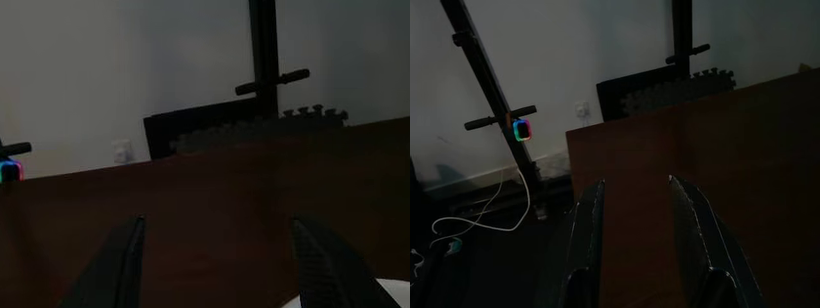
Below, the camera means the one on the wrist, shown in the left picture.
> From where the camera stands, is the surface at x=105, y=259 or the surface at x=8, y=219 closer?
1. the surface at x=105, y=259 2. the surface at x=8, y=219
1
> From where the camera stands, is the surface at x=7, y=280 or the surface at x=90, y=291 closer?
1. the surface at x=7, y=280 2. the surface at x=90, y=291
2
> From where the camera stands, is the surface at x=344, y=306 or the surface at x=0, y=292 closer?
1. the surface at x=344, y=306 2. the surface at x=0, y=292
1
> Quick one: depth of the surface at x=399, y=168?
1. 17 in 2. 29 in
1
